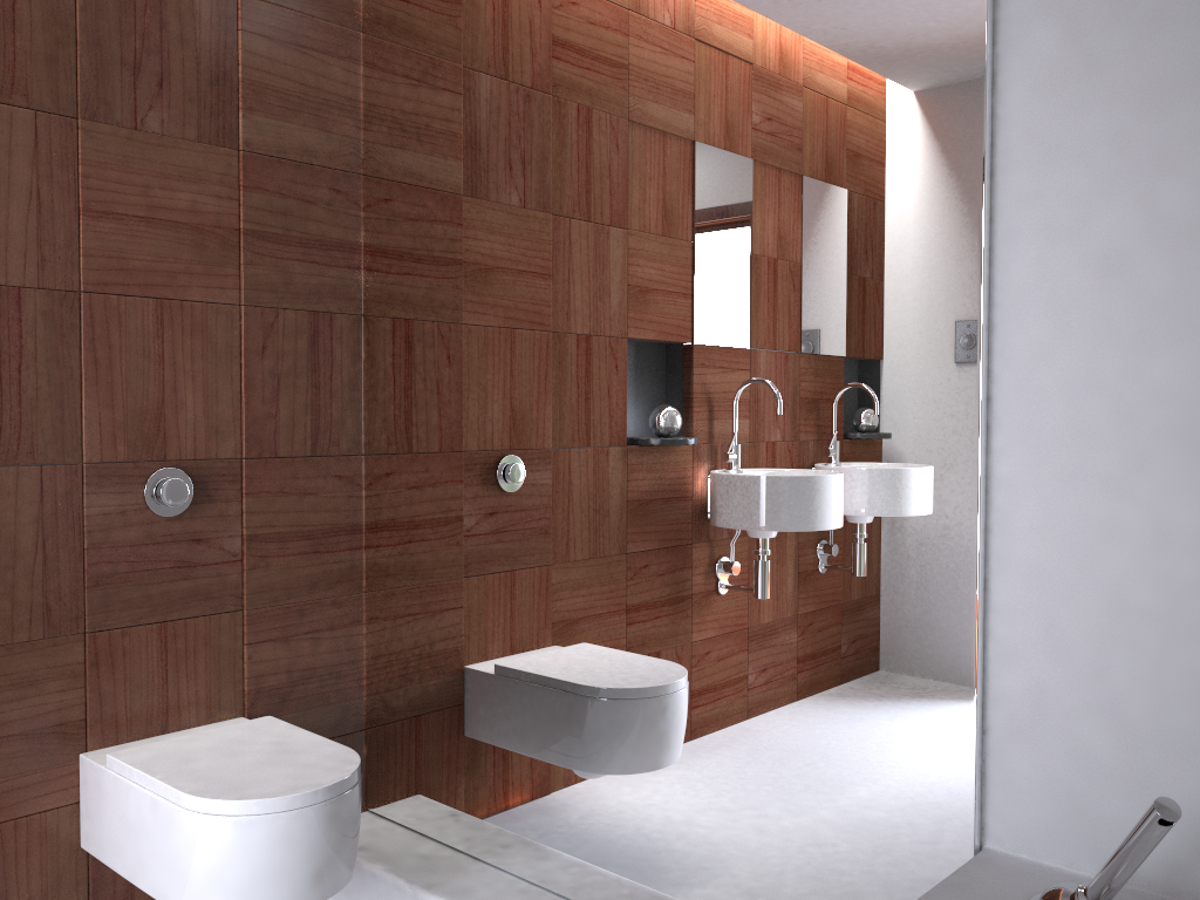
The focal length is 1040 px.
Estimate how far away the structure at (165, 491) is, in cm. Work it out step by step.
Edges: (168, 467), (168, 516)
True size ≈ 9.7 cm
Size in the image = 516 - 467 = 49 px
Depth = focal length × true size / size in the image = 1040 × 9.7 / 49 = 205.9 cm
